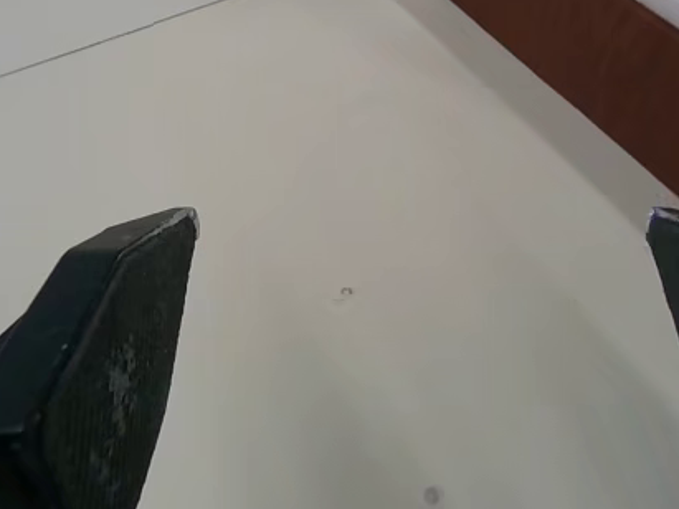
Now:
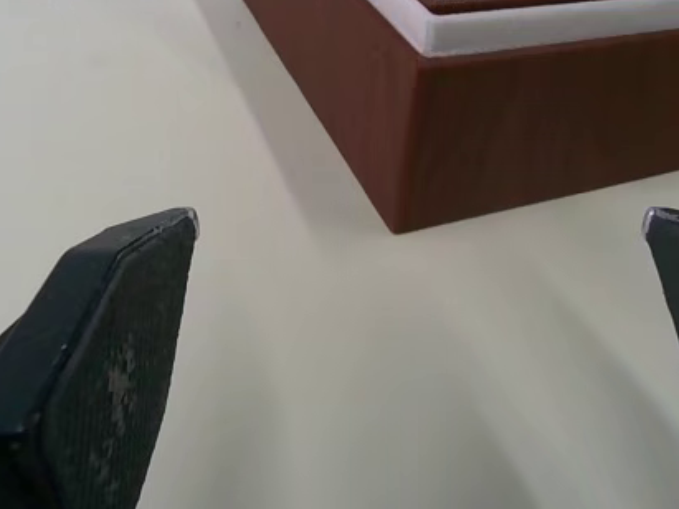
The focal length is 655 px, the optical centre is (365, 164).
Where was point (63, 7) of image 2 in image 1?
[286, 39]
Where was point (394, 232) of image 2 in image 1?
out of view
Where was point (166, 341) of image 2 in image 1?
on the gripper
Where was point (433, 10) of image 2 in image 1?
out of view
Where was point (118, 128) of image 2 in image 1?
[436, 179]
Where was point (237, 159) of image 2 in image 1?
[563, 196]
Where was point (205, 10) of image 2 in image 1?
[421, 17]
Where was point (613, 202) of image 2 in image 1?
out of view
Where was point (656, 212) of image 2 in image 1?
on the gripper
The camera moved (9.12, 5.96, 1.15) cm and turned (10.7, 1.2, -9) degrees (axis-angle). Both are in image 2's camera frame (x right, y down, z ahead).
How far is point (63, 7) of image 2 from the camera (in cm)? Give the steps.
Match in image 1: (286, 39)
Lens distortion: small
Without the rotation = (286, 39) rotated by (-10.7, -1.2, 9) degrees = (284, 151)
Disparity in x = 284 − 63 = 221 px
Pixels from centre = 284 − 365 = -81 px
Depth = (focal length × move right − pixels from centre × move ahead) / disparity = (655 × 9.12 − (-81) × 1.15) / 221 = (5973.6 − (-93.15)) / 221 = 6066.75 / 221 = 27.5 cm
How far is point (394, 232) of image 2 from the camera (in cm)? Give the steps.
Match in image 1: out of view, so can't triangulate
Depth ≈ 16.8 cm
